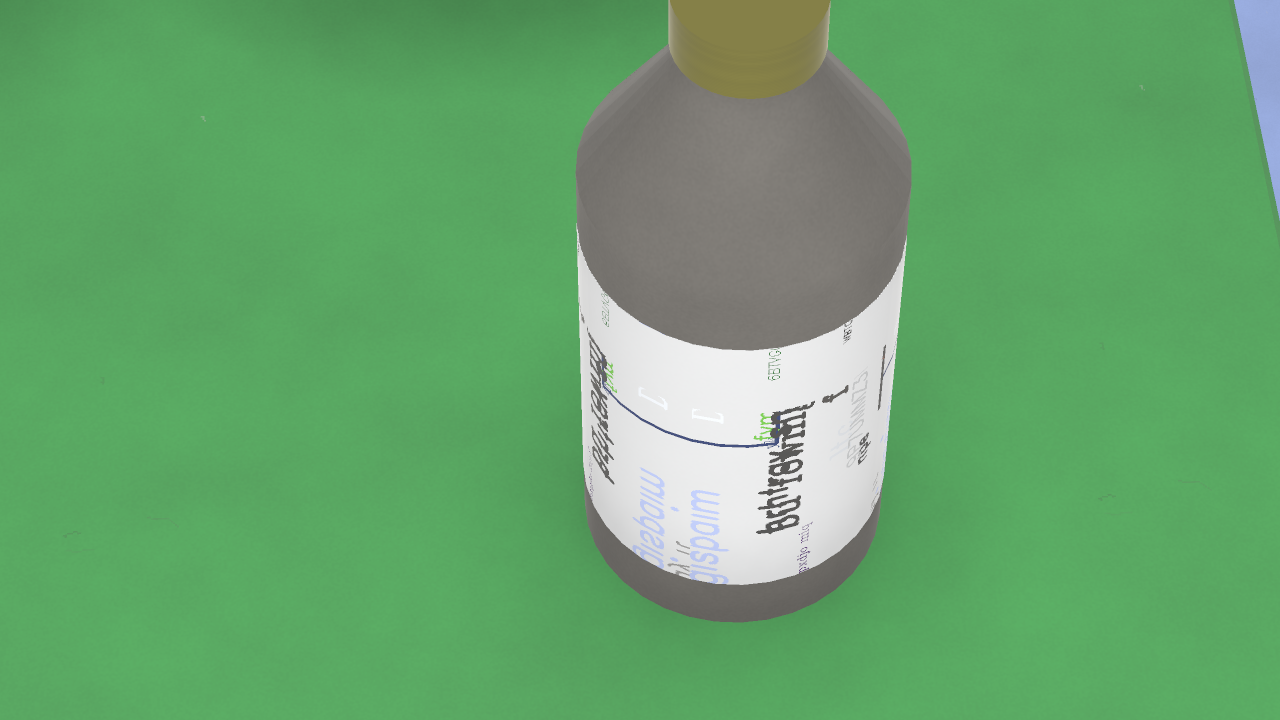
Please give distance of the point at (596, 158) from the bottle at pixel (739, 311). (in millimeters) Around 42mm.
distance the point at (861, 293) and the point at (256, 578)
(in millimeters) 164mm
How far off is the bottle at pixel (739, 311) from whoever took this picture (millimeters)? Depth: 629mm.
